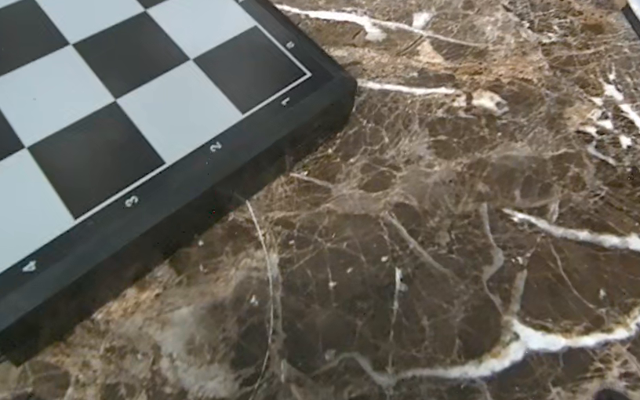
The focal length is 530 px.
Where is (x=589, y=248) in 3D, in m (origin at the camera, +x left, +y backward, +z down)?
(-0.108, -0.219, 0.016)

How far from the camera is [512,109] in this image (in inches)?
9.85

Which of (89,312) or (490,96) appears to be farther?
(490,96)

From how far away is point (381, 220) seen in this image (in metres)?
0.210

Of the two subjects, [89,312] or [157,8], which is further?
[157,8]

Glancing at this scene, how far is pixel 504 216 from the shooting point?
0.723 feet

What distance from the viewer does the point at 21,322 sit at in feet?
0.489

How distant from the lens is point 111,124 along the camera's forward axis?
7.00 inches

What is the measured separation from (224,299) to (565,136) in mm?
169

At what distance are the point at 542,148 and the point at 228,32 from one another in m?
0.147

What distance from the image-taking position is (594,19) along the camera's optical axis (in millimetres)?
294

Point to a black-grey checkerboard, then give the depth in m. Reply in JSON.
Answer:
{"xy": [18, 26], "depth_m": 0.192}

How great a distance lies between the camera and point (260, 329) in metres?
0.184

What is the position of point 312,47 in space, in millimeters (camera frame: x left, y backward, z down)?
(3, -210, -59)

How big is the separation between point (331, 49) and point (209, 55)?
0.073m

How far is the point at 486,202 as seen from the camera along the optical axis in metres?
0.223

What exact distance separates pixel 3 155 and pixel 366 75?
0.502 ft
